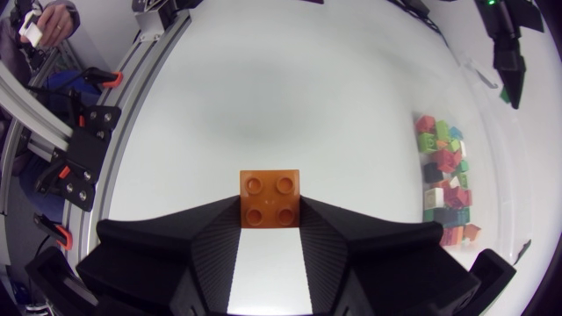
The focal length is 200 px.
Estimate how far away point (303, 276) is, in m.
0.208
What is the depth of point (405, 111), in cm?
31.8
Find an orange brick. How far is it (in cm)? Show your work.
Position in the image: (270, 188)
Edges: (270, 170), (270, 227)
Apparent size = 227 − 170 = 57 px
Actual size ≈ 3.0 cm
Depth = focal length × actual size / apparent size = 200 × 3.0 / 57 = 10.5 cm
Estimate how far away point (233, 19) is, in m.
0.378
